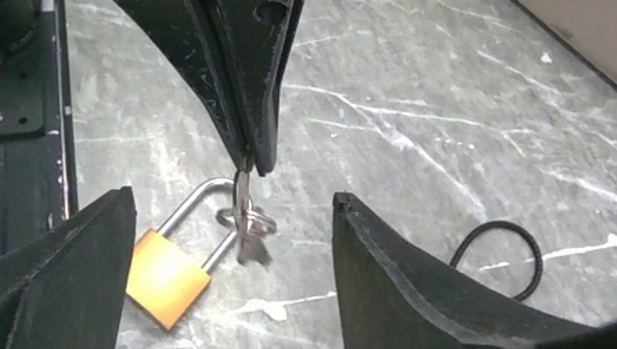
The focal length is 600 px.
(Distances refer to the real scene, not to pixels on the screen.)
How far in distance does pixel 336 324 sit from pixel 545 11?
36.1cm

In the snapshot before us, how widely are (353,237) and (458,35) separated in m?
0.492

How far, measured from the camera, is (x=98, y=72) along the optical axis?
46.9cm

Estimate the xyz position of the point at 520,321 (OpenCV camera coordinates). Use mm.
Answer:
(25, 17, 75)

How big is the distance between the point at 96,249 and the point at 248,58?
0.066m

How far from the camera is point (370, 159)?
0.494 metres

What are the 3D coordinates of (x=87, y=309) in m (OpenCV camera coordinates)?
(-0.041, 0.025, 0.109)

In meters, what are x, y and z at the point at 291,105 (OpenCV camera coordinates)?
(-0.015, -0.057, 0.498)

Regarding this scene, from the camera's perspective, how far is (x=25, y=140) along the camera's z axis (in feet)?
1.416

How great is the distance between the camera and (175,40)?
0.488ft

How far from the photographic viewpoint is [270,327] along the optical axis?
42.3 cm

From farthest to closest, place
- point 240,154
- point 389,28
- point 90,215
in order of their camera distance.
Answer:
1. point 389,28
2. point 240,154
3. point 90,215

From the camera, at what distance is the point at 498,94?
0.552 metres

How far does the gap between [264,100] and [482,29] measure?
46.0 centimetres

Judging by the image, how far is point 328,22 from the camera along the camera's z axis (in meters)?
0.542

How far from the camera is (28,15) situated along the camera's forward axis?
437mm

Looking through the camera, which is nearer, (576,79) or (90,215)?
(90,215)

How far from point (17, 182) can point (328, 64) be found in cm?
27.1

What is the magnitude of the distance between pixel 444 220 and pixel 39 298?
42.9cm

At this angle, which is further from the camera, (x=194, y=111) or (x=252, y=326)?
(x=194, y=111)

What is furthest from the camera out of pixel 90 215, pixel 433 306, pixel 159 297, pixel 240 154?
pixel 159 297

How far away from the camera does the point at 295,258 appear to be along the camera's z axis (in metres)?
0.447

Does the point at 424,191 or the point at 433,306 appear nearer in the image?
the point at 433,306
